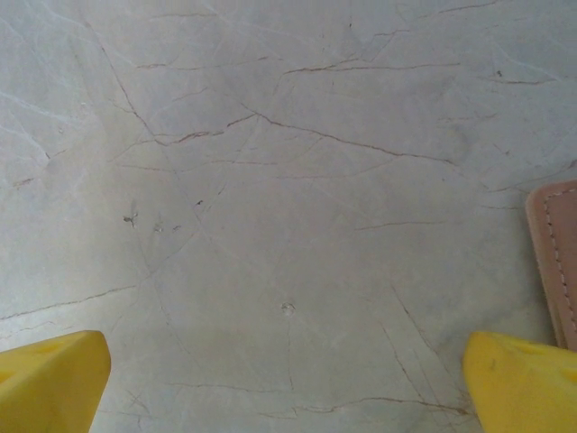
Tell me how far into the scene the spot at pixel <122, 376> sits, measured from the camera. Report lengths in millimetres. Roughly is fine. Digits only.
123

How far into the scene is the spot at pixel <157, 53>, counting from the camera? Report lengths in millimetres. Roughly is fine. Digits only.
120

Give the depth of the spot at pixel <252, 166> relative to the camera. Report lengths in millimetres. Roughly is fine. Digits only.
111

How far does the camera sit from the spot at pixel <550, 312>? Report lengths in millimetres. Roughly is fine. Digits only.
90

